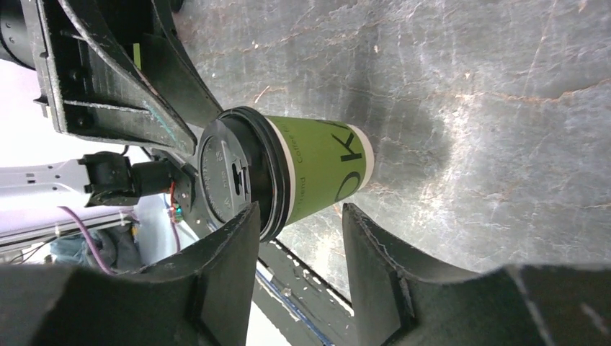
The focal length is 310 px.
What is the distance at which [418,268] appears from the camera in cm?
7.3

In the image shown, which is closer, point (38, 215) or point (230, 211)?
point (230, 211)

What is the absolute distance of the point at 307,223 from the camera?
0.328 metres

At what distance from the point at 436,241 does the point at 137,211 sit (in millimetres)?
837

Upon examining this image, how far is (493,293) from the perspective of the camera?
0.121 ft

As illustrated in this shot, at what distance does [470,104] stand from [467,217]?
0.241ft

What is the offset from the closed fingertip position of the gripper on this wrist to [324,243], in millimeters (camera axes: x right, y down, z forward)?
(22, 53, 164)

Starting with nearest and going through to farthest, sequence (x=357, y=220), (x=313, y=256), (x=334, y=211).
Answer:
(x=357, y=220) < (x=334, y=211) < (x=313, y=256)

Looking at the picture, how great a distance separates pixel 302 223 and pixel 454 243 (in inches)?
6.25

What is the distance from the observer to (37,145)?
692mm

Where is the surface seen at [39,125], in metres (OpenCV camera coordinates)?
(-0.583, -0.108, 0.679)

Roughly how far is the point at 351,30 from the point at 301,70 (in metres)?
0.067

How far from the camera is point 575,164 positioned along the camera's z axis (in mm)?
161

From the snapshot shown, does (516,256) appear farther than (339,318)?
No

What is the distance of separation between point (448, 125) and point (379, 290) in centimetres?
16.2

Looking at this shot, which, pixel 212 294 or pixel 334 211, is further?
pixel 334 211

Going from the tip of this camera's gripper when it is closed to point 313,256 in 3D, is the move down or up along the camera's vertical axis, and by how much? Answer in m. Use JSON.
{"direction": "down", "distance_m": 0.071}

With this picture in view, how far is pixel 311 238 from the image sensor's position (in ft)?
1.077

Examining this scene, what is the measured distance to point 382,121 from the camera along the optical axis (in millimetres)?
243

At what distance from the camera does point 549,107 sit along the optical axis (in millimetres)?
165

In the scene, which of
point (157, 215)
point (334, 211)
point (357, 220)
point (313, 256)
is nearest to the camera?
point (357, 220)

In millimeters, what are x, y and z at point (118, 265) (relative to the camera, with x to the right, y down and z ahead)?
(-506, 250, 844)

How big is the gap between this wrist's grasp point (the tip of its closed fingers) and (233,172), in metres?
0.057

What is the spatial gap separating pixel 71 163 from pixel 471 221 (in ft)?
1.759

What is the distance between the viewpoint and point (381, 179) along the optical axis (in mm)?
252

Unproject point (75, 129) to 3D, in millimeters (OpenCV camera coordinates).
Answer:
(-145, -28, 195)

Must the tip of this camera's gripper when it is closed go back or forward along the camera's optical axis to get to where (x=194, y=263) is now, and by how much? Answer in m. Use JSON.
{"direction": "back", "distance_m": 0.073}
